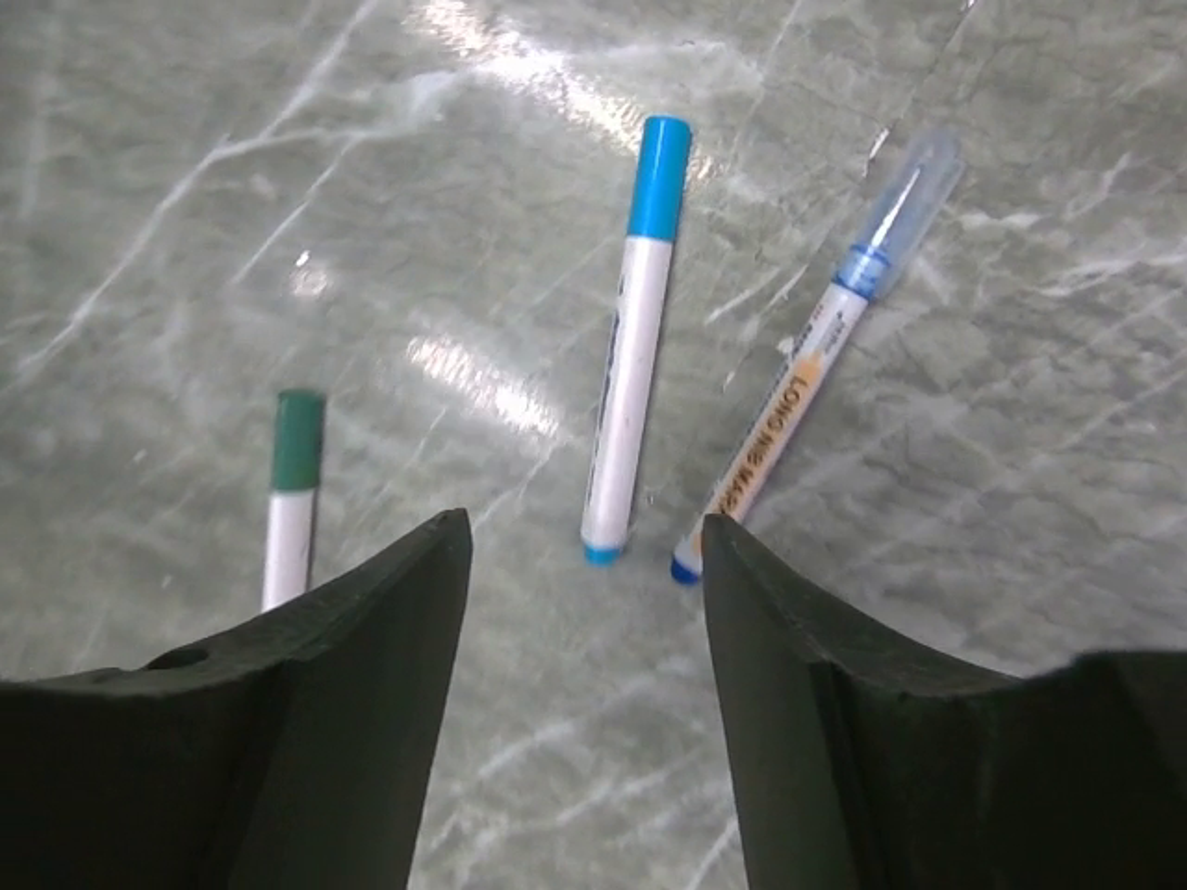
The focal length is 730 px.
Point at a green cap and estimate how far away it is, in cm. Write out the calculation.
Pixel: (303, 406)
Opposite edges: (295, 490), (302, 390)
Span in pixels = √((302 − 295)² + (490 − 390)²) = 100 px
Physical span ≈ 3.1 cm
Depth = focal length × physical span / span in pixels = 730 × 3.1 / 100 = 22.6 cm
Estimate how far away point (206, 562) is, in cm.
24.3
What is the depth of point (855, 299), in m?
0.186
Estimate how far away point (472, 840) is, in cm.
25.1
